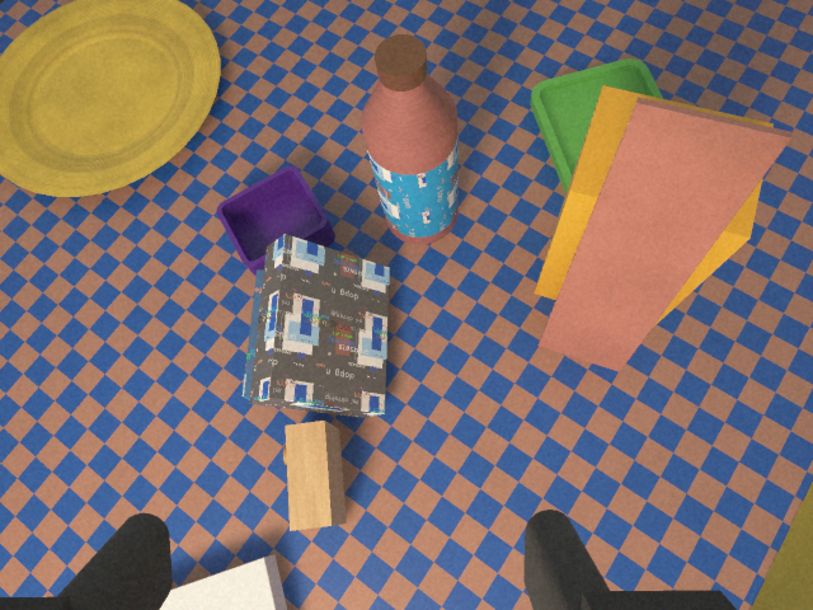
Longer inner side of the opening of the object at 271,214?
2.8 in
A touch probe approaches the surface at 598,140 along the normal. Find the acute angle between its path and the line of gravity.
0°
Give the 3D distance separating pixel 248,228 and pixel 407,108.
8.7 in
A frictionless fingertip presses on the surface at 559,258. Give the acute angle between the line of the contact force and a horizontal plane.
0°
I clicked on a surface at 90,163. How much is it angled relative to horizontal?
17°
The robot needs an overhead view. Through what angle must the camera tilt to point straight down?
20°
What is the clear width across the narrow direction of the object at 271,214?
2.4 in
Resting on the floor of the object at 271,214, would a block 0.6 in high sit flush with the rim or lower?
Yep
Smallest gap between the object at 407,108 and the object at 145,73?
7.6 in
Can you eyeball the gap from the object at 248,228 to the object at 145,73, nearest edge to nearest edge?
3.3 in
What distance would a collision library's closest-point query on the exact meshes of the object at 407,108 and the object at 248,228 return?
1.8 in
